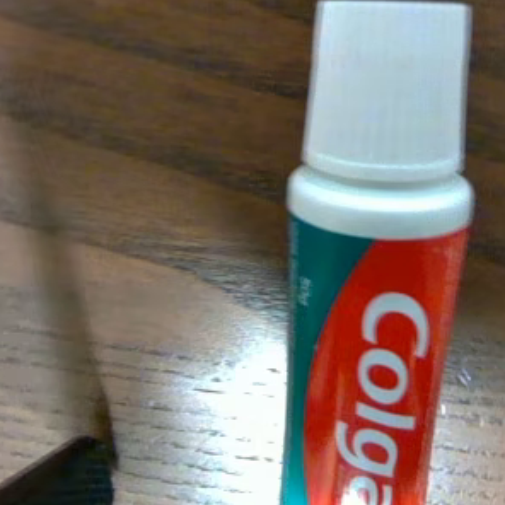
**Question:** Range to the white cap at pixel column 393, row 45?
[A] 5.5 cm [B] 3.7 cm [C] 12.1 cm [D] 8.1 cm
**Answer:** A

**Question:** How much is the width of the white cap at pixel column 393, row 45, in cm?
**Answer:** 1.7 cm

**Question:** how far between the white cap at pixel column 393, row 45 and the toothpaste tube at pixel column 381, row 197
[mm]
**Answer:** 15 mm

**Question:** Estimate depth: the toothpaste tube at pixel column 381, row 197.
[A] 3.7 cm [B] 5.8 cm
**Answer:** B

